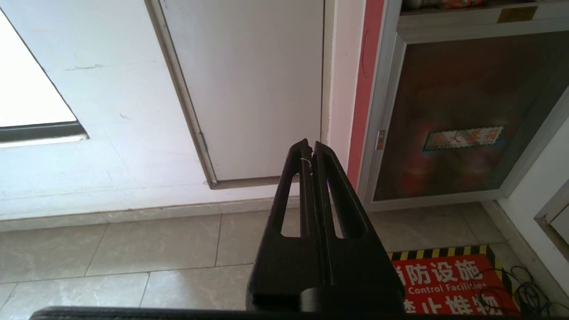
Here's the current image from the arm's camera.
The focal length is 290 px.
Q: How far does point (x=231, y=101) lie from the point of view of this shot? Use cm. Digits only.
A: 107.1
Q: Quick one: depth of point (x=245, y=210)? Use cm. Digits only.
A: 143.0
Q: Distance of point (x=298, y=77) from the lens? Use cm. Digits only.
A: 102.1
Q: What's the camera's distance to point (x=206, y=49)? Use cm. Digits only.
A: 93.8
